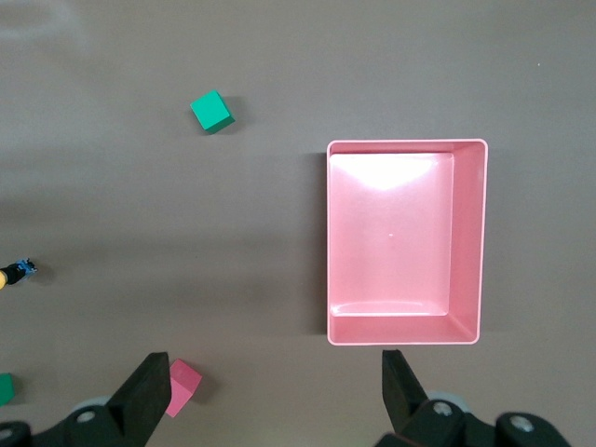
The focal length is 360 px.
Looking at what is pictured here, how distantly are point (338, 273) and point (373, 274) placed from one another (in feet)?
0.213

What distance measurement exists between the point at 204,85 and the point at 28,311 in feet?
1.793

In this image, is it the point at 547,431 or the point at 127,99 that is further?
the point at 127,99

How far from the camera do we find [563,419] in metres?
0.685

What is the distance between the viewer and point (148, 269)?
2.202 ft

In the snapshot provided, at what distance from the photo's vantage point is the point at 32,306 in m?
0.685

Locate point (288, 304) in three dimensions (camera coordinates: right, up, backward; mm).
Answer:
(-23, -147, -672)

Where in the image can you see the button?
(13, 273)

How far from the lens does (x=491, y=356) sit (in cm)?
67.5

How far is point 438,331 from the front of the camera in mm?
604

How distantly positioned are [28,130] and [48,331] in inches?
14.97

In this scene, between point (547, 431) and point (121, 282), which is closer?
point (547, 431)

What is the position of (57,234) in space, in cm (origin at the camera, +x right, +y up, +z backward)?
(-45.4, -1.7, -66.7)

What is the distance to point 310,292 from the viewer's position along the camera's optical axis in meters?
0.669

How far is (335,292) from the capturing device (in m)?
0.667

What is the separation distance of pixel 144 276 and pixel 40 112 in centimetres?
34.8

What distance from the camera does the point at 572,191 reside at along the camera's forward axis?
0.635 metres
